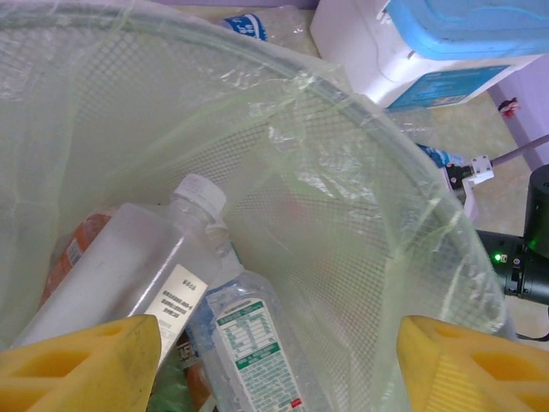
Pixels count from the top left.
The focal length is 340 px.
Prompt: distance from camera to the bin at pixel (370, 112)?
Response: 14.2 cm

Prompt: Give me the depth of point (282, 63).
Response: 13.3 cm

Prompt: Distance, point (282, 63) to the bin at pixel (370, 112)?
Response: 4.2 cm

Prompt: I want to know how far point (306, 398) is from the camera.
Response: 19.0 cm

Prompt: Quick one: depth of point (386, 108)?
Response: 50.3 cm

